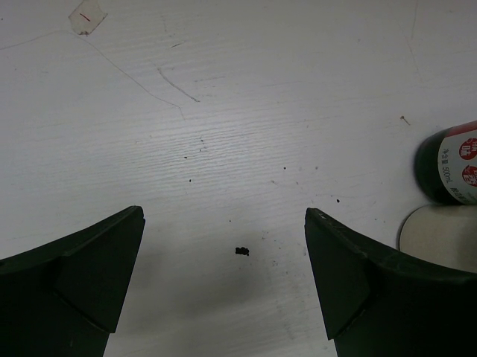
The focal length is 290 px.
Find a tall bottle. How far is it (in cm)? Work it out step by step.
Position in the image: (446, 158)
Edges: (445, 130), (445, 203)
Size in the image = 203 - 130 = 73 px
True size ≈ 5.6 cm
Depth = focal length × true size / size in the image = 290 × 5.6 / 73 = 22.2 cm
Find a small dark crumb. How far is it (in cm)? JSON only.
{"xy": [242, 251], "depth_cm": 22.0}
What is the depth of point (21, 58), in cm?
21.1
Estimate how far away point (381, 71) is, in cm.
24.6
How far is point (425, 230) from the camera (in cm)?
21.0
